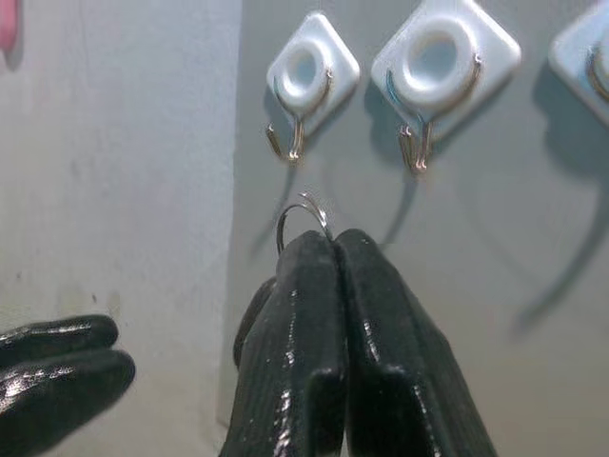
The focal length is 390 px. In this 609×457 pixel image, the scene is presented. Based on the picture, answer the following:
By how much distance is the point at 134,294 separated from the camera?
0.895 ft

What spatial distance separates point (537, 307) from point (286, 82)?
123 millimetres

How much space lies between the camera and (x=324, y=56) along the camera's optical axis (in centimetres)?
14.5

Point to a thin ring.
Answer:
(302, 218)

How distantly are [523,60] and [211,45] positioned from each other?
15.5 centimetres

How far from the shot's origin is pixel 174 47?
8.93 inches

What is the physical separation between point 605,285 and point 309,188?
10.1 cm

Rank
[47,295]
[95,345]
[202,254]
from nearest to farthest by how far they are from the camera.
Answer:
[95,345] < [202,254] < [47,295]

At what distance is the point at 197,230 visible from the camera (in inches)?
8.63

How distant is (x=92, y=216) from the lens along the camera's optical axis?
314mm

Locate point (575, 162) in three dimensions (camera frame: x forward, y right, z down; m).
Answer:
(0.101, 0.071, -0.016)

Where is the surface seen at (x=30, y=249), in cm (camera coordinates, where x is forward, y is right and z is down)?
(42.3, -30.2, 2.9)

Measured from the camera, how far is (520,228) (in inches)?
4.34

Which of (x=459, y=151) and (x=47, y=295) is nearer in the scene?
(x=459, y=151)

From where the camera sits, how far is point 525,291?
4.35 inches

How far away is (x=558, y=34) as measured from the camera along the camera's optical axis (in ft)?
0.330

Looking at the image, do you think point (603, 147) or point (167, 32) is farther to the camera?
point (167, 32)
